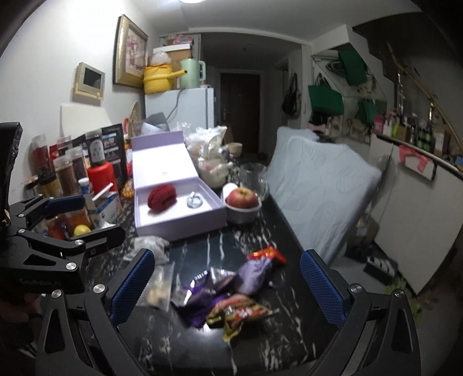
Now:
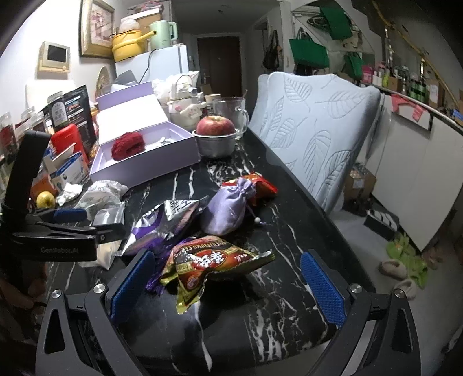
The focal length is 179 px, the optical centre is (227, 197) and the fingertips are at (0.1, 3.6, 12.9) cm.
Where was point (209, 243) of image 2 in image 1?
[243, 302]
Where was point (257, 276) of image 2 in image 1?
[267, 320]
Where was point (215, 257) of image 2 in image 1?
[248, 312]
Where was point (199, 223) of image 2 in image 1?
[232, 285]
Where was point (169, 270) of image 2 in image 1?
[214, 315]
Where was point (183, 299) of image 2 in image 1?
[226, 333]
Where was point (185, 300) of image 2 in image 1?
[228, 334]
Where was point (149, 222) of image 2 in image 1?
[200, 283]
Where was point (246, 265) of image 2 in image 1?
[264, 316]
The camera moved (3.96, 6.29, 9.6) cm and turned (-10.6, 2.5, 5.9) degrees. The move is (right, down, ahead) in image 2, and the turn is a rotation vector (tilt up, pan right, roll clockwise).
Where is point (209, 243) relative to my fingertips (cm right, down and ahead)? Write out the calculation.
In image 1: (243, 302)
Lens distortion: too large to triangulate
Depth: about 14.4 cm
Right of the camera = (x - centre x) * depth / focal length = (209 - 227) * 14.4 / 179 = -1.4 cm
Down from the camera = (y - centre y) * depth / focal length = (243 - 197) * 14.4 / 179 = 3.7 cm
From the fingertips = (right, down, depth) - fingertips = (-1.4, 3.7, 14.4) - (0.1, 3.6, 12.9) = (-1.5, 0.1, 1.5) cm
Between the fingers? maybe
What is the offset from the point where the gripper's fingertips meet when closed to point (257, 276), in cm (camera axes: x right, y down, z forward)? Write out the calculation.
In image 1: (267, 320)
Lens distortion: too large to triangulate
Depth: about 16.4 cm
Right of the camera: about 3.0 cm
Down from the camera: about 7.8 cm
From the fingertips = (right, down, depth) - fingertips = (3.0, 7.8, 16.4) - (0.1, 3.6, 12.9) = (2.9, 4.2, 3.5) cm
Between the fingers? no
